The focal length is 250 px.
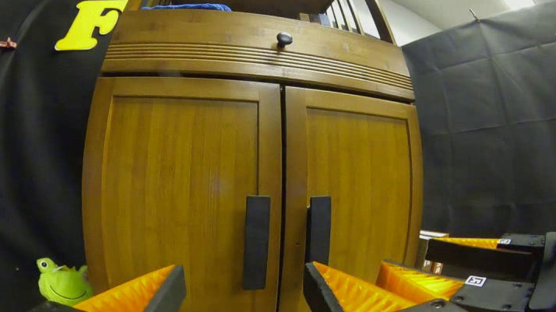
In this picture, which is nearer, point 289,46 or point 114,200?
point 114,200

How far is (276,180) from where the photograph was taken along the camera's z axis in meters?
0.350

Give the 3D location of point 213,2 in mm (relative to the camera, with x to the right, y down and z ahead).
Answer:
(-211, -632, 719)

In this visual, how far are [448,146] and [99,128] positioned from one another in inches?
52.33

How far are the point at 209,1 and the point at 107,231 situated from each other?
874mm

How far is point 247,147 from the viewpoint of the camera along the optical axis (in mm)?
344

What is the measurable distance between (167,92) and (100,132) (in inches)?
4.57

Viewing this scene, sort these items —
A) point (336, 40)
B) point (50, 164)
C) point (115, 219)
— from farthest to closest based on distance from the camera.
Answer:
1. point (50, 164)
2. point (336, 40)
3. point (115, 219)

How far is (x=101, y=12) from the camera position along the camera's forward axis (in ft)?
2.115

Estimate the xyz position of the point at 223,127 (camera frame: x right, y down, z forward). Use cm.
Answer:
(-7.5, -4.4, 33.7)

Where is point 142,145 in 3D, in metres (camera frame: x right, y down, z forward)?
(-0.182, -0.015, 0.299)

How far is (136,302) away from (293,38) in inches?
17.67

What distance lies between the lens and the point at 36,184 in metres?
0.515

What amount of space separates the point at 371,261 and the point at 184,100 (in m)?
0.426

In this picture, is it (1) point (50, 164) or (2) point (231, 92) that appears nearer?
(2) point (231, 92)

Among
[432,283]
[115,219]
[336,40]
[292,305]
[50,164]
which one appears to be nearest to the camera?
[432,283]

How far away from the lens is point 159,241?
11.49 inches

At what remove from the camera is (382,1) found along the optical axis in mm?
1702

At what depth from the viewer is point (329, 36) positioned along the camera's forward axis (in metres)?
0.415

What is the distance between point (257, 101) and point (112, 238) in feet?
1.006

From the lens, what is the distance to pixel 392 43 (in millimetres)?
462

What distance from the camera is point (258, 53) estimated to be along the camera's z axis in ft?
1.206

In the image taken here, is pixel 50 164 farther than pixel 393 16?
No
